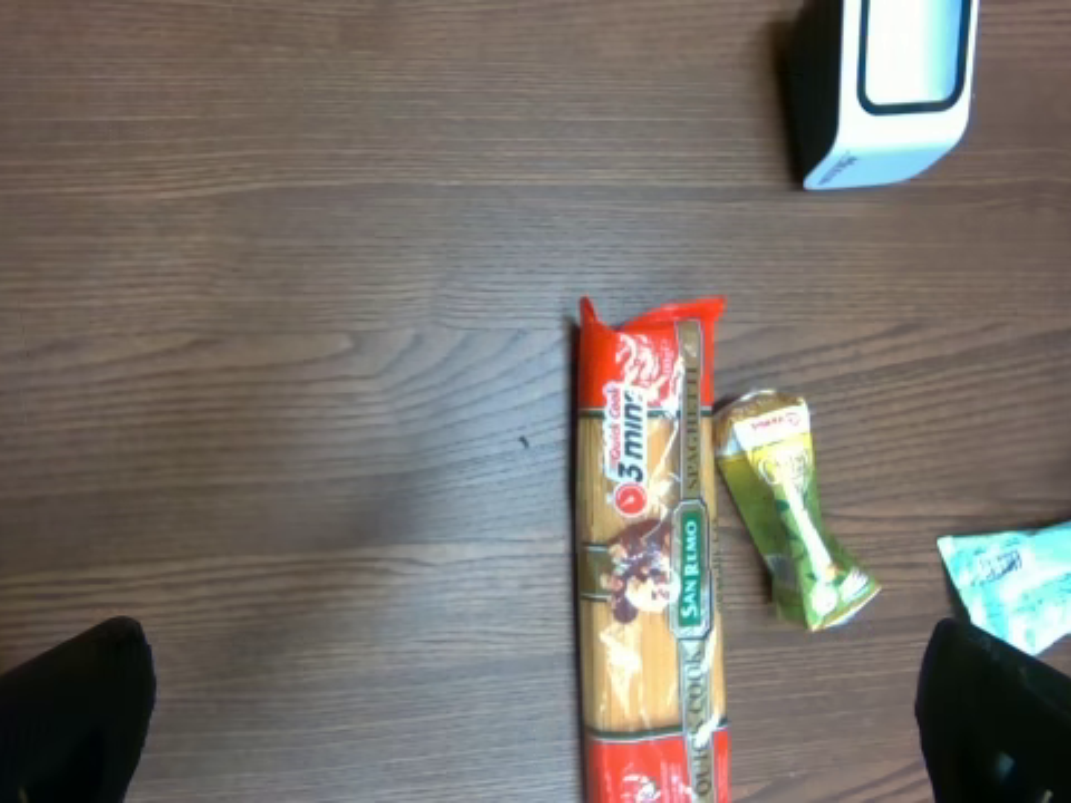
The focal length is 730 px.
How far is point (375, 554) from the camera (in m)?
0.41
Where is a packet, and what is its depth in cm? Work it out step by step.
Location: (822, 583)
Endpoints: (746, 395), (837, 623)
Span in pixels = √((837 − 746)² + (623 − 395)²) = 245 px
Real span ≈ 13.9 cm
Depth = focal length × real span / span in pixels = 730 × 13.9 / 245 = 41.4 cm
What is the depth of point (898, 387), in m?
0.48
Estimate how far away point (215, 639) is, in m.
0.40
